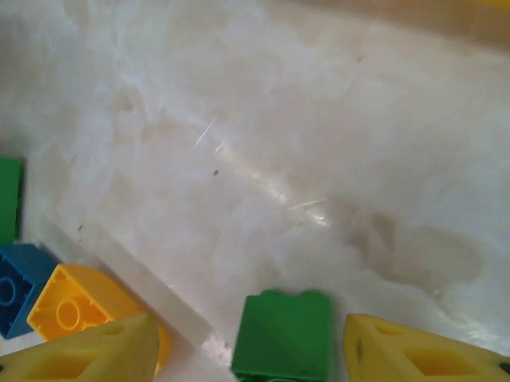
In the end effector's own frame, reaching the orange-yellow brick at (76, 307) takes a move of 0.07 metres to the left, 0.03 metres down and 0.04 metres forward.
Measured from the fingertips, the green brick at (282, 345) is 0.02 metres away.
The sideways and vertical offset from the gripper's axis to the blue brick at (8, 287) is 0.12 metres to the left and 0.03 metres down.
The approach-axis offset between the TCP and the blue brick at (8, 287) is 0.06 metres.
